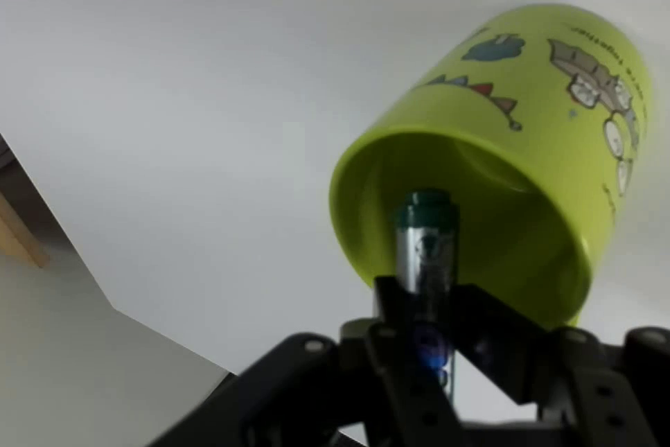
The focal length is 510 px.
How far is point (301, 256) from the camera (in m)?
0.392
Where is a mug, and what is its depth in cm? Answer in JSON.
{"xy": [560, 111], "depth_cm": 14.0}
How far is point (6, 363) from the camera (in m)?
1.005
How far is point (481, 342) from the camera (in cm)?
14.3
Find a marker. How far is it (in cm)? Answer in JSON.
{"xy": [427, 259], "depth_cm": 16.0}
